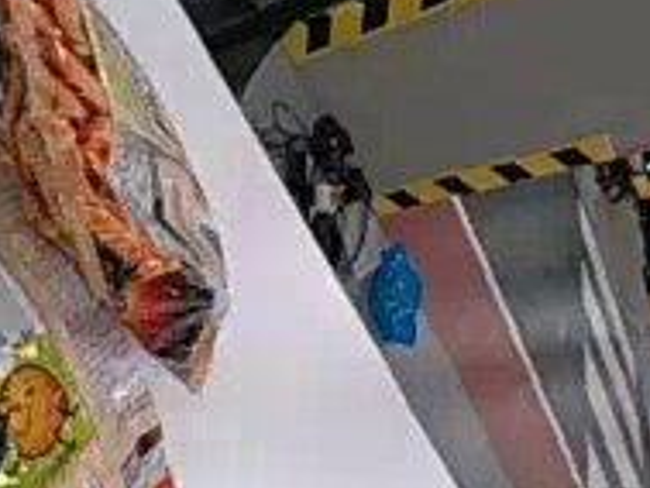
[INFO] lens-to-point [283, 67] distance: 2.30 m
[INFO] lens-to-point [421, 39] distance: 2.25 m
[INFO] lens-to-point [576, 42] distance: 2.14 m
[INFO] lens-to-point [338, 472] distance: 0.64 m
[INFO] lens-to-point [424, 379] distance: 2.82 m
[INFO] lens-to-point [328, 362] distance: 0.66 m
